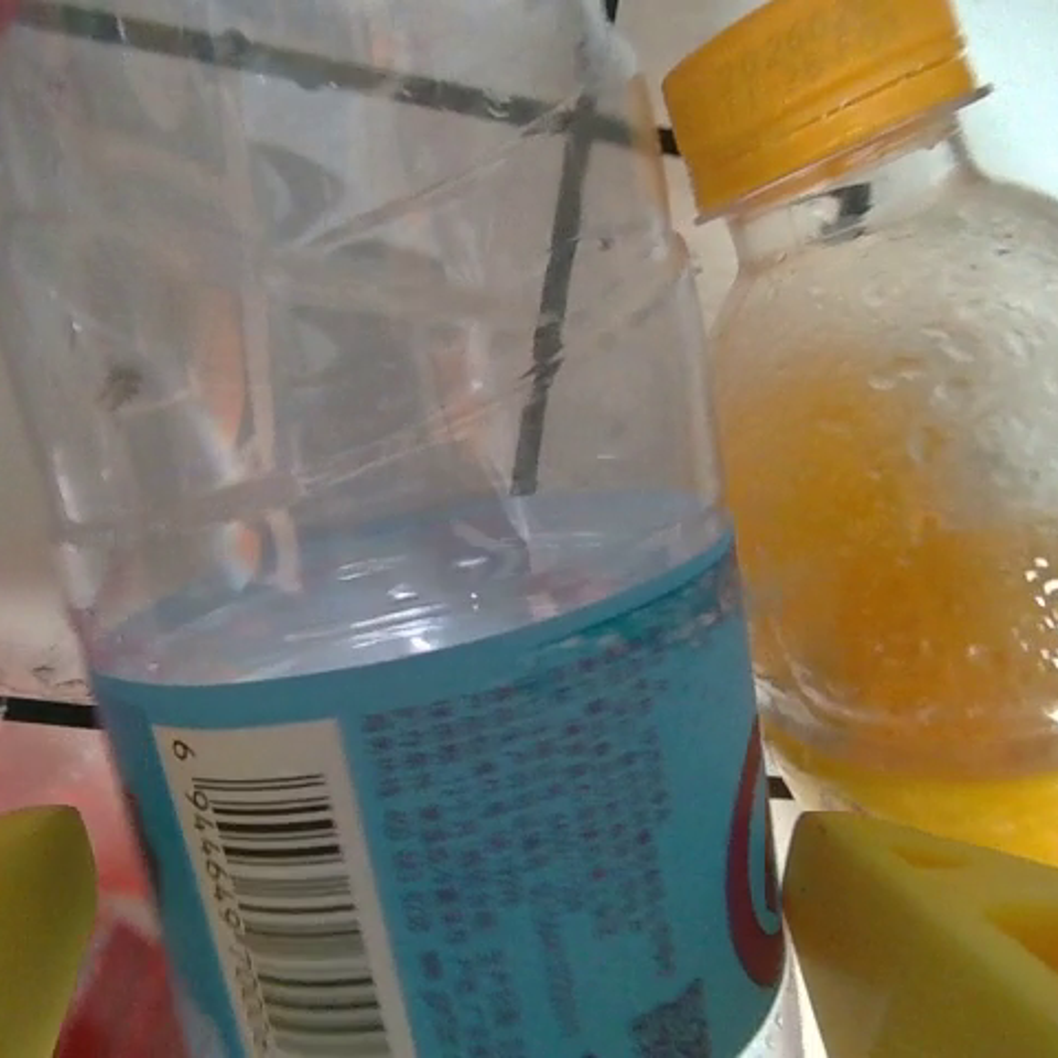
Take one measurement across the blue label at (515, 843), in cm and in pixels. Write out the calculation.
Physical span: about 5.5 cm
Opposite edges: (164, 919), (763, 791)
Span in pixels = sqrt((763 - 164)^2 + (919 - 791)^2) = 613 px
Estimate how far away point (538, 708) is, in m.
0.07
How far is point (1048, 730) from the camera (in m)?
0.09
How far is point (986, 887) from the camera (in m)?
0.07
